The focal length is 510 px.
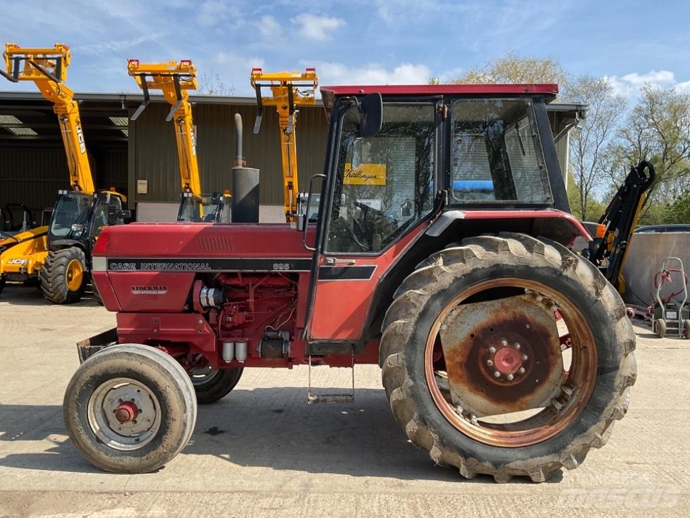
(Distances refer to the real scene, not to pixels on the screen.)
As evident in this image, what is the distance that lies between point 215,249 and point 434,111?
1.70 m

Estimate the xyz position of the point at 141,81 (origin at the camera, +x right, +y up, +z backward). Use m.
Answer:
(-4.49, 3.92, -11.31)

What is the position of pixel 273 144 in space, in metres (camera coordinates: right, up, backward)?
(-2.30, 3.66, -16.42)

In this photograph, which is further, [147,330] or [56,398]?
[56,398]

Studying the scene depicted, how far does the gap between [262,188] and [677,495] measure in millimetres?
14832

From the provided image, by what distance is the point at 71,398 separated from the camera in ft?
10.2

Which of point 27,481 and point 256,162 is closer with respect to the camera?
point 27,481

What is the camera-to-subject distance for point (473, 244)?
10.0 ft

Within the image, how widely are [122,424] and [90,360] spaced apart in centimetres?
44

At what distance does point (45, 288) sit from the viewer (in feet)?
33.6

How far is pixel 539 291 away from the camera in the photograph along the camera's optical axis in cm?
305

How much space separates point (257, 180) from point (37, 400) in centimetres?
288

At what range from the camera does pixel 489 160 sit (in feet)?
10.6

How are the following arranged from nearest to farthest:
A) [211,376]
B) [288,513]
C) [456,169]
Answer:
[288,513], [456,169], [211,376]

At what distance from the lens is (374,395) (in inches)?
186

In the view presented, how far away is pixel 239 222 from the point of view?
12.3ft

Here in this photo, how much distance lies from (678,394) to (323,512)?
3.88m

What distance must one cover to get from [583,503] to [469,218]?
67.0 inches

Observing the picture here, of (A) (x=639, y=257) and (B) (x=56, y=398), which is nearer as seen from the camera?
(B) (x=56, y=398)

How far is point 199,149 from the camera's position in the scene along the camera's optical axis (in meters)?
16.5

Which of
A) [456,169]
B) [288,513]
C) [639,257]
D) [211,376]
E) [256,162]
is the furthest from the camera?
[256,162]

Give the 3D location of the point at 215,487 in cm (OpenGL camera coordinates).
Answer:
(-74, -132, -296)

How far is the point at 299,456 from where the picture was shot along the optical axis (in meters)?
3.42
